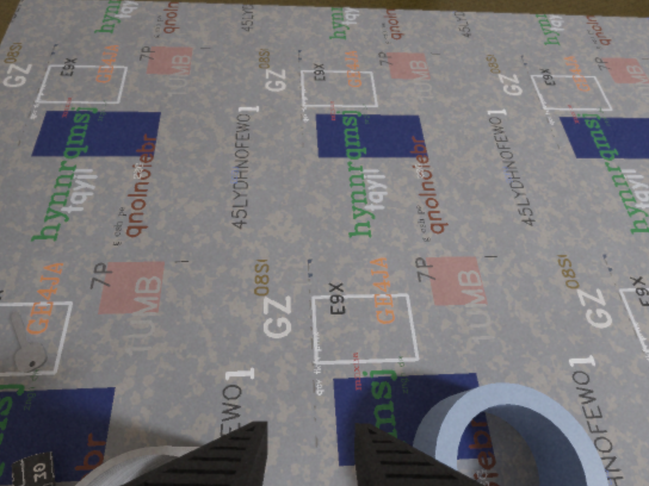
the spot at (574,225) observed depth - 37.2cm
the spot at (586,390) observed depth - 30.1cm
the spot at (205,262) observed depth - 32.2cm
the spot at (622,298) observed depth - 34.1cm
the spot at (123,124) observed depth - 38.3cm
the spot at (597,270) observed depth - 35.1cm
